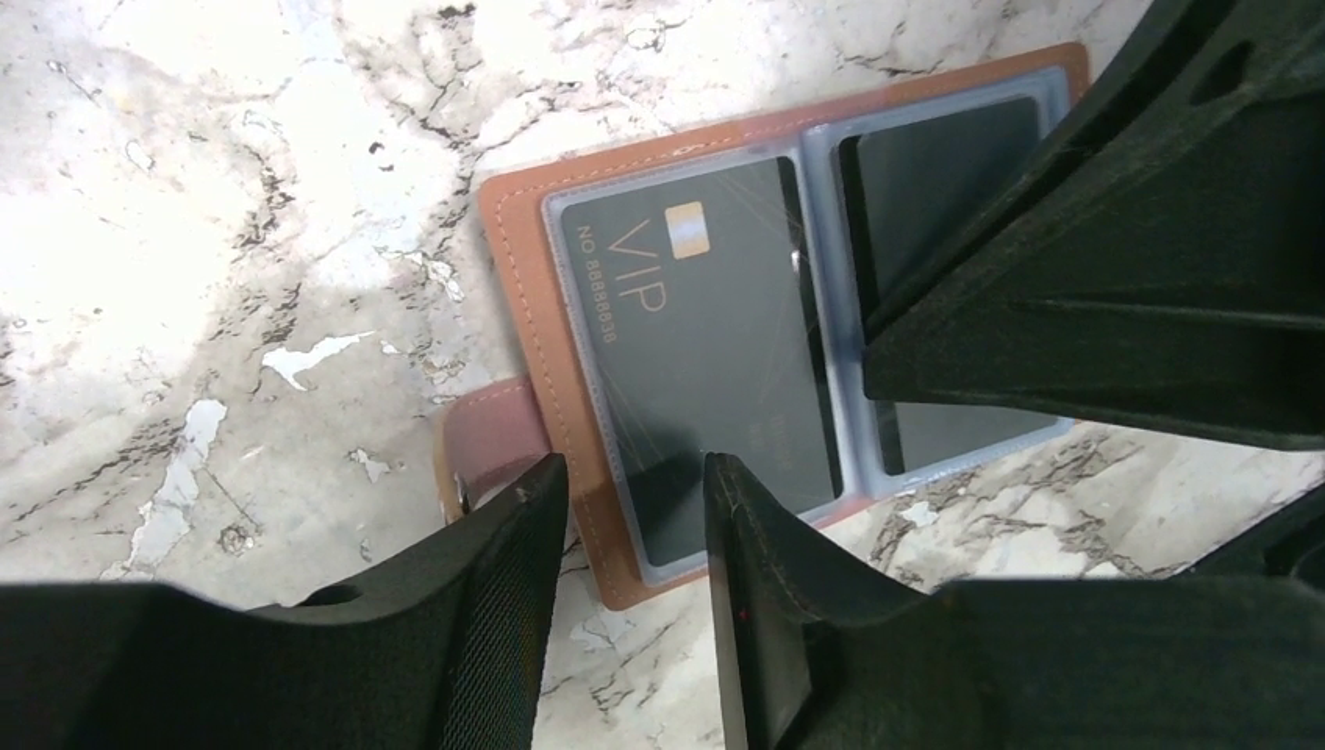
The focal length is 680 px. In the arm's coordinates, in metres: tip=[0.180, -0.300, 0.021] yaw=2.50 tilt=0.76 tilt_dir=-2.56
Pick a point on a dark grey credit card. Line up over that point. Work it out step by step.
Dark grey credit card: pixel (697, 313)
Where the gripper would land: (625, 457)
Gap right in the picture ≈ 0.016 m
Gap up in the picture ≈ 0.033 m
Picture right, in the arm's axes = (cos(yaw), sin(yaw)) = (cos(2.50), sin(2.50)) = (-0.801, 0.598)
Picture up, in the arm's axes = (-sin(yaw), cos(yaw)) = (-0.598, -0.801)
Move = gap right × picture right + gap up × picture up = 0.016 × (-0.801, 0.598) + 0.033 × (-0.598, -0.801) = (-0.033, -0.017) m
Goal = tip + move = (0.180, -0.300) + (-0.033, -0.017) = (0.147, -0.317) m
Length of the move = √((-0.033)² + (-0.017)²) = 0.037 m
Lined up to begin with (within 0.02 m)? 0.037 ≥ 0.02, so no
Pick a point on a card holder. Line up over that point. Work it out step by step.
Card holder: pixel (688, 246)
Where the gripper would land: (625, 457)
Gap right in the picture ≈ 0.014 m
Gap up in the picture ≈ 0.048 m
Picture right, in the arm's axes = (cos(yaw), sin(yaw)) = (cos(2.50), sin(2.50)) = (-0.801, 0.598)
Picture up, in the arm's axes = (-sin(yaw), cos(yaw)) = (-0.598, -0.801)
Move = gap right × picture right + gap up × picture up = 0.014 × (-0.801, 0.598) + 0.048 × (-0.598, -0.801) = (-0.040, -0.030) m
Goal = tip + move = (0.180, -0.300) + (-0.040, -0.030) = (0.140, -0.330) m
Length of the move = √((-0.040)² + (-0.030)²) = 0.050 m
Lined up to begin with (within 0.02 m)? 0.050 ≥ 0.02, so no
